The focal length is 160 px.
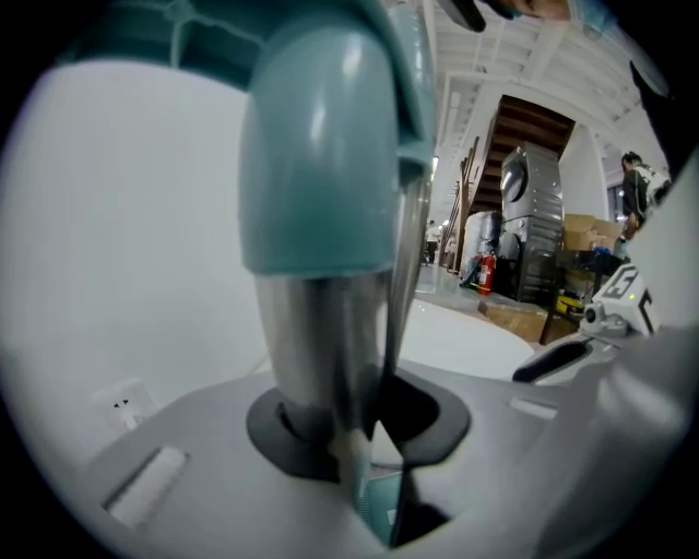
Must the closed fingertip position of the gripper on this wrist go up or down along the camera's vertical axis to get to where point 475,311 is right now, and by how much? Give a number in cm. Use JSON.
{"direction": "down", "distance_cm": 24.6}

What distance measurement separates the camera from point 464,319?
466 mm

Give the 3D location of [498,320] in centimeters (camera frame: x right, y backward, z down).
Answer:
(121.4, -108.2, 35.9)

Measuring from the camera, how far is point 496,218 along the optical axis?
1.725 metres

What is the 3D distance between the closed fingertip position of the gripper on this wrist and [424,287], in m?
1.811

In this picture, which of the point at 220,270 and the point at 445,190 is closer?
the point at 220,270

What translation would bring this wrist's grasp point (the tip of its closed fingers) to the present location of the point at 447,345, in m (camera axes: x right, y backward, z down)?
(0.187, -0.188, 0.087)

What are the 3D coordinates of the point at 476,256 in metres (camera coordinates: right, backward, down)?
(1.418, -1.615, -0.244)

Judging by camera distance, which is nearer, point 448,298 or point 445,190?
point 448,298

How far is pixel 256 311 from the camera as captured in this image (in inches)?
11.81

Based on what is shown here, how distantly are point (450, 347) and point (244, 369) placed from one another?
0.422 metres

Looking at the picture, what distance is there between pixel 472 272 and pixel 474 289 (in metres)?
0.208

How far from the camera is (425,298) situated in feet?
4.464

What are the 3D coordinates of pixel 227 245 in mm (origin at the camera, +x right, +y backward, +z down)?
(-203, -229, -53)

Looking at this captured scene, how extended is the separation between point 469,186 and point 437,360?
3518mm

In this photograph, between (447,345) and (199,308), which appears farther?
(447,345)

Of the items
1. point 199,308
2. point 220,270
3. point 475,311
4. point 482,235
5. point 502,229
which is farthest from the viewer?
point 482,235

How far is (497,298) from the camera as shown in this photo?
131.6 centimetres

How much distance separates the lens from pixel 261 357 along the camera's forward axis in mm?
318

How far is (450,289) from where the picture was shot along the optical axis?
5.574 ft

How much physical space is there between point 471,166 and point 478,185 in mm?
495

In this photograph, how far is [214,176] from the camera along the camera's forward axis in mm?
181

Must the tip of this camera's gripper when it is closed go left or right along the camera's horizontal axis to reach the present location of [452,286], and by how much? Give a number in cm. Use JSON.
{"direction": "right", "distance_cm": 123.9}

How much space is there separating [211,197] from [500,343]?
672 mm

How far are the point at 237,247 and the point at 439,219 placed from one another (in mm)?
4964

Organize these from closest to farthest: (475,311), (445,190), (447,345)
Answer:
(447,345) → (475,311) → (445,190)

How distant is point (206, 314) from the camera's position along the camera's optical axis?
0.205 meters
